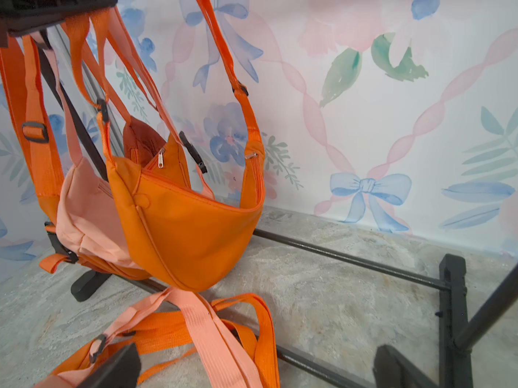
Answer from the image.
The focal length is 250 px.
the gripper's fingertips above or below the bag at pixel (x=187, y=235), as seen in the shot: below
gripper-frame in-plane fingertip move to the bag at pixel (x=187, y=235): 8.8 centimetres to the left, 5.5 centimetres down
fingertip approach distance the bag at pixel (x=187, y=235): 18.6 centimetres
